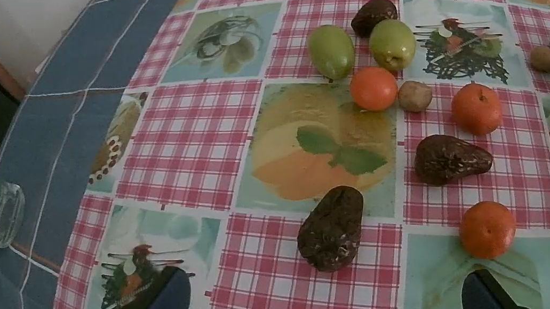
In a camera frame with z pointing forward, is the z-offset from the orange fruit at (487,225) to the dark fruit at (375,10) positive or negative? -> positive
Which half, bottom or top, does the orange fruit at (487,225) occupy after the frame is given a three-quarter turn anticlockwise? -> bottom
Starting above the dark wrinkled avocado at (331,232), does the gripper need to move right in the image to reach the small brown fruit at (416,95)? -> yes
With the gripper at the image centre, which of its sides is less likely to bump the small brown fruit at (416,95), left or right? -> left
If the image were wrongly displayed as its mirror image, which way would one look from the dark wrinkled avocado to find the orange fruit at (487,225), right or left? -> left
